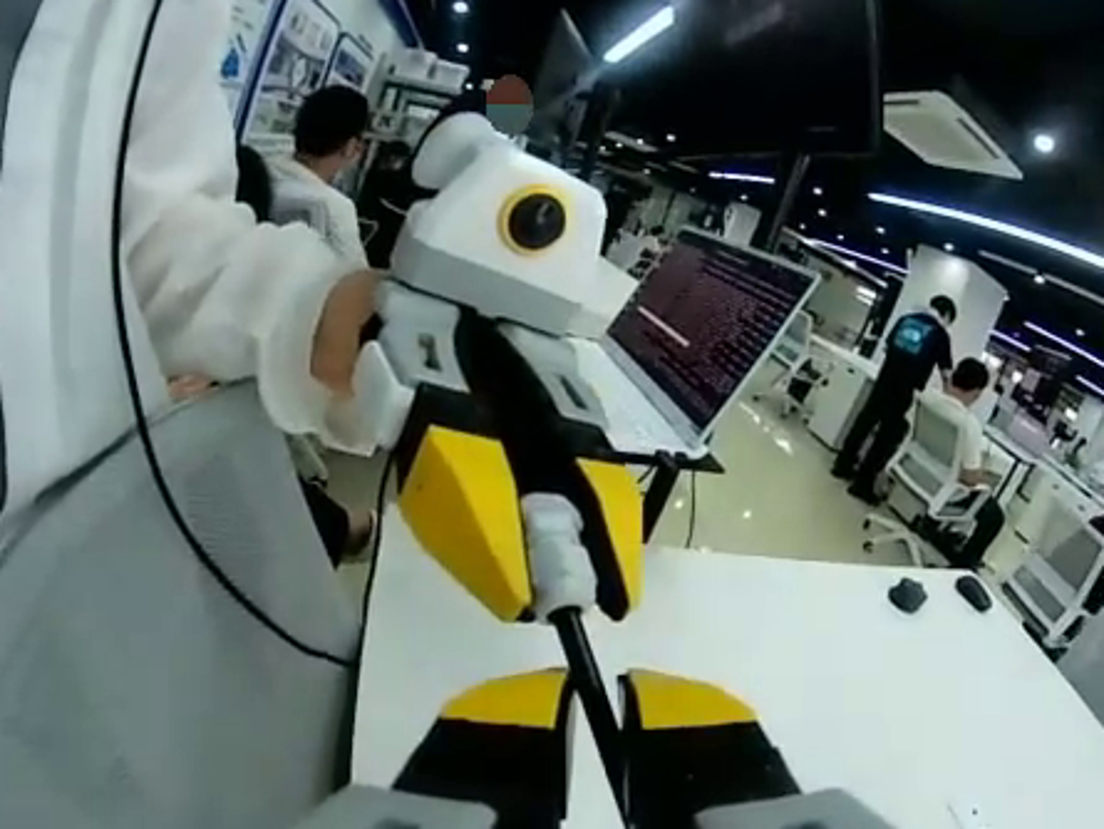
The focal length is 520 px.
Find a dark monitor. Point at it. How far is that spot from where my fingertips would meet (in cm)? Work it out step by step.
Where the fingertips would meet: at (622, 680), depth ≈ 12.5 cm
Dark monitor: at (708, 313), depth ≈ 64.9 cm
Ahead = object depth − fingertip depth = 64.9 − 12.5 = 52.4 cm
Right of the fingertips ≈ 12.6 cm
Down from the fingertips ≈ -22.4 cm
Total distance = √(ahead² + right² + down²) = √(52.4² + 12.6² + (-22.4)²) = 58.4 cm
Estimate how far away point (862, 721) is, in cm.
48.1
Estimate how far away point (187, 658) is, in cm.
18.8
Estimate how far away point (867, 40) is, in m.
0.297
